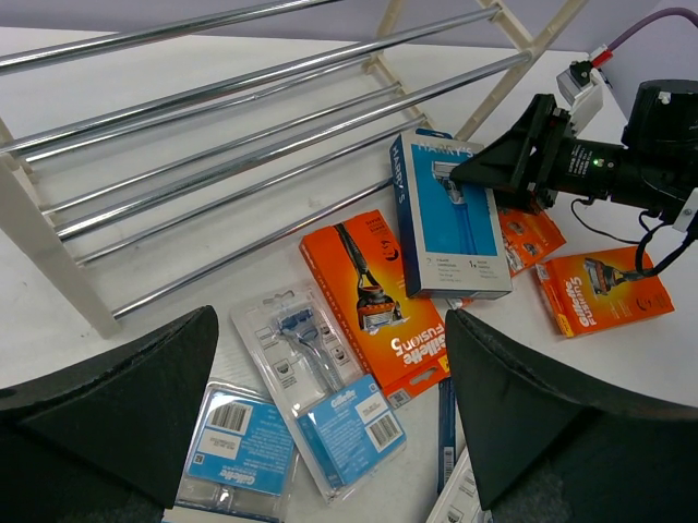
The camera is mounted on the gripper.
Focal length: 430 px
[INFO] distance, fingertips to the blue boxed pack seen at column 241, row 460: 26.6 centimeters
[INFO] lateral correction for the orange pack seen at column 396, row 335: right
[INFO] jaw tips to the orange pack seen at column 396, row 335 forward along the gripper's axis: 14.3 centimeters
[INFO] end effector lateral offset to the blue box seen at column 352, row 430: right 1.0 centimeters
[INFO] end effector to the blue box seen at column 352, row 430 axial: 4.6 centimeters
